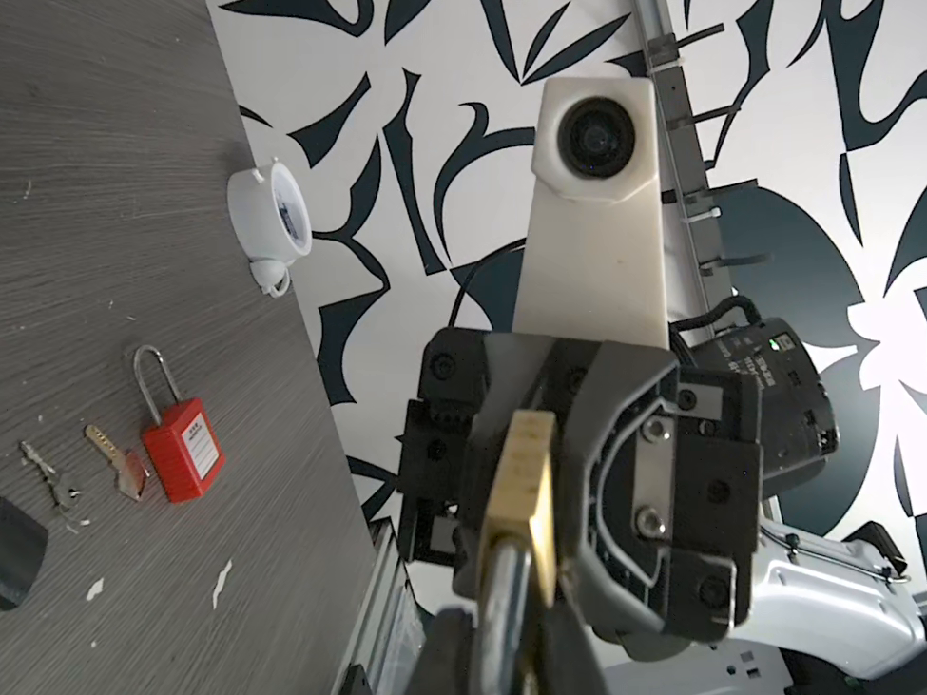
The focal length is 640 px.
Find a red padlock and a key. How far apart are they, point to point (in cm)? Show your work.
Red padlock: at (183, 446), depth: about 37.3 cm
Key: at (131, 474), depth: about 35.2 cm
Difference across the image: about 2.1 cm
Depth difference = 37.3 - 35.2 = 2.1 cm
Straight-line distance = sqrt(difference across the image^2 + depth difference^2) = sqrt(2.1^2 + 2.1^2) = 3.0 cm
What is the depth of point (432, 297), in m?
0.740
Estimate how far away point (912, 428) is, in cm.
75.8
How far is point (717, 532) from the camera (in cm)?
17.0
